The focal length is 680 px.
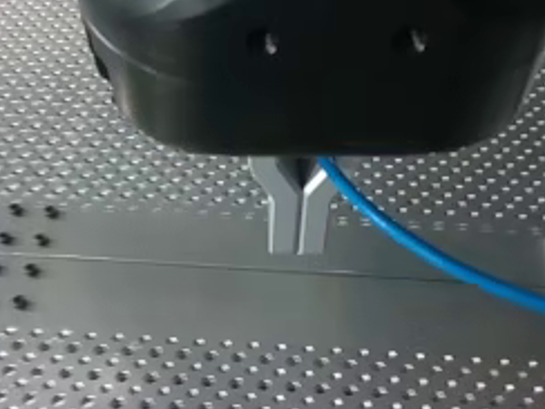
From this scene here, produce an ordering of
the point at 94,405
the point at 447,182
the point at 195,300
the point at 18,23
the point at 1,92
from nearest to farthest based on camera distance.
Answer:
the point at 94,405 < the point at 195,300 < the point at 447,182 < the point at 1,92 < the point at 18,23

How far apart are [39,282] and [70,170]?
12.1 cm

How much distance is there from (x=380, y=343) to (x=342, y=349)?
29 mm

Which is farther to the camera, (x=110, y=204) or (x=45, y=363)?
(x=110, y=204)

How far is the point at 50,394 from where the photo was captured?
0.459 m

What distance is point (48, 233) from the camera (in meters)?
0.552

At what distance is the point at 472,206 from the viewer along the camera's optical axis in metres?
0.592

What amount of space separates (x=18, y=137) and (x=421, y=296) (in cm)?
38.7

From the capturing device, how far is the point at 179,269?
534 millimetres

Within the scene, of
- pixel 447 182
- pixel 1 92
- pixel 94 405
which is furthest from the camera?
pixel 1 92

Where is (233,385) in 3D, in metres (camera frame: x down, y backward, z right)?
(0.128, -0.477, -0.028)

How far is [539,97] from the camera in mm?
691

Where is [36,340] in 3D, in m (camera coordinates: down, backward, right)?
(0.099, -0.487, -0.171)

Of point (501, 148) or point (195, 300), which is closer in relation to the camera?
point (195, 300)

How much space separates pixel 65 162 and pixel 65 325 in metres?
0.172

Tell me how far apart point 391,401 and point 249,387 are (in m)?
0.099

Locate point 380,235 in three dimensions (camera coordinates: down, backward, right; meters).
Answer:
(0.026, -0.567, 0.090)

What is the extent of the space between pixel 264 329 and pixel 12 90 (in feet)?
1.200

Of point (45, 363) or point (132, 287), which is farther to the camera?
point (132, 287)

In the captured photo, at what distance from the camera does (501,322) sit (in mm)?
516

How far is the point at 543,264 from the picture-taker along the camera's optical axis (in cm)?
55.4

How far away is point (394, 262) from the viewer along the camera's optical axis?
1.799ft

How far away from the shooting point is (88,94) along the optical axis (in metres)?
0.668
